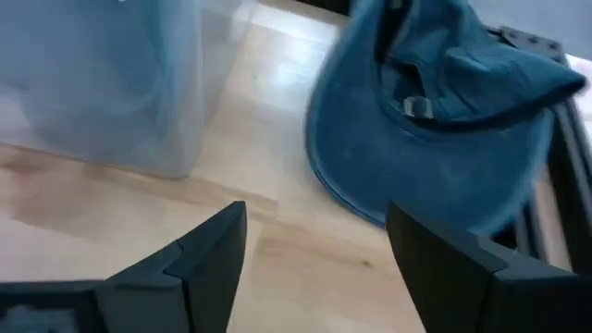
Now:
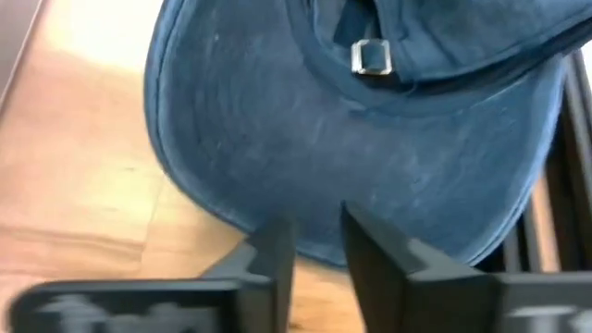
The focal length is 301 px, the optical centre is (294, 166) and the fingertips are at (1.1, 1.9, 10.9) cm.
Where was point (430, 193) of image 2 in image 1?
[460, 188]
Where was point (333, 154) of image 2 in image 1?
[395, 163]
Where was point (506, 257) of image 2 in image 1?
[516, 230]
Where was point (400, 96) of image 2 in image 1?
[438, 130]
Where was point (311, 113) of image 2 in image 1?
[381, 135]
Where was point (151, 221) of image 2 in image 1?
[282, 189]
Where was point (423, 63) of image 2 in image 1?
[453, 112]
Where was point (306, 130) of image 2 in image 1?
[379, 145]
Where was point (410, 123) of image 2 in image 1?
[445, 146]
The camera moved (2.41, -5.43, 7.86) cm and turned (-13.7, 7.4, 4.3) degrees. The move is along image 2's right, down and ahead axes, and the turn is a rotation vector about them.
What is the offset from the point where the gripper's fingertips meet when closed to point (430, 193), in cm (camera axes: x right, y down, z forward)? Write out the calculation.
Match in image 1: (460, 188)
Lens distortion: small
Without the rotation = (460, 188) rotated by (13.7, -7.4, -4.3) degrees = (413, 106)
Shift in y = 106 − 193 = -87 px
Pixels from centre = 106 − 166 = -60 px
Depth = (focal length × move down − pixels from centre × move ahead) / shift = (301 × (-5.43) − (-60) × 7.86) / (-87) = (-1634.43 − (-471.6)) / (-87) = -1162.83 / (-87) = 13.4 cm
Right of the camera = (x − centre x) × depth / focal length = (430 − 294) × 13.4 / 301 = 6.1 cm
Down from the camera = (y − centre y) × depth / focal length = (193 − 166) × 13.4 / 301 = 1.2 cm
Offset = (right, down, depth) − fingertips = (6.1, 1.2, 13.4) − (1.1, 1.9, 10.9) = (5.0, -0.7, 2.5) cm
Is that point where the fingertips would close? no
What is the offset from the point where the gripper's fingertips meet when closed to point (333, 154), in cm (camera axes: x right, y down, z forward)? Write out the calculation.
Match in image 1: (395, 163)
Lens distortion: small
Without the rotation = (395, 163) rotated by (13.7, -7.4, -4.3) degrees = (353, 85)
Shift in y = 85 − 154 = -69 px
Pixels from centre = 85 − 166 = -81 px
Depth = (focal length × move down − pixels from centre × move ahead) / shift = (301 × (-5.43) − (-81) × 7.86) / (-69) = (-1634.43 − (-636.66)) / (-69) = -997.77 / (-69) = 14.5 cm
Right of the camera = (x − centre x) × depth / focal length = (333 − 294) × 14.5 / 301 = 1.9 cm
Down from the camera = (y − centre y) × depth / focal length = (154 − 166) × 14.5 / 301 = -0.6 cm
Offset = (right, down, depth) − fingertips = (1.9, -0.6, 14.5) − (1.1, 1.9, 10.9) = (0.8, -2.5, 3.6) cm
Is that point where the fingertips would close? no
